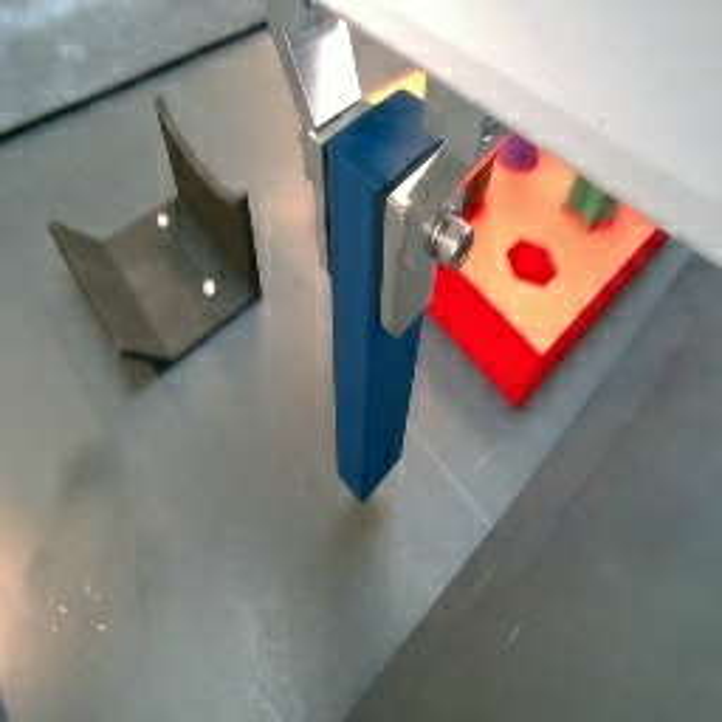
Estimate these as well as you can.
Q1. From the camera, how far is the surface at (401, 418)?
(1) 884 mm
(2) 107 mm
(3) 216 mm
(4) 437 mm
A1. (3) 216 mm

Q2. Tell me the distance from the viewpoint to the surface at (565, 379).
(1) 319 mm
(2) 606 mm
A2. (1) 319 mm

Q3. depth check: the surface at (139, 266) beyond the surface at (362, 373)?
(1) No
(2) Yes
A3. (2) Yes

